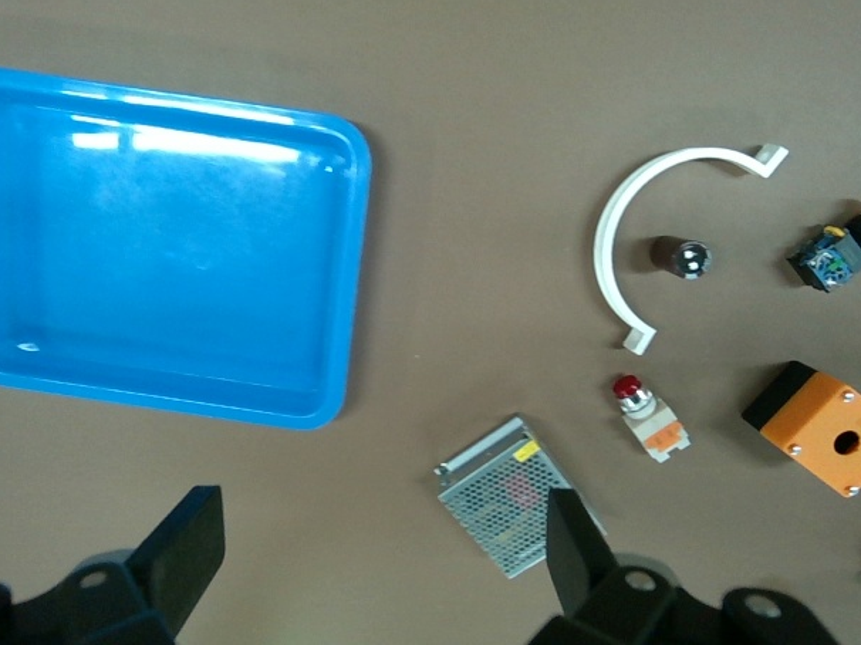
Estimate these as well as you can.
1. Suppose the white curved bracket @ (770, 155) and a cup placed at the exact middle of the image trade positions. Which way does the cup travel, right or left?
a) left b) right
b
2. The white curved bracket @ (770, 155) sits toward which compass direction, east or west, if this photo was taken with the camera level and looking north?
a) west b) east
b
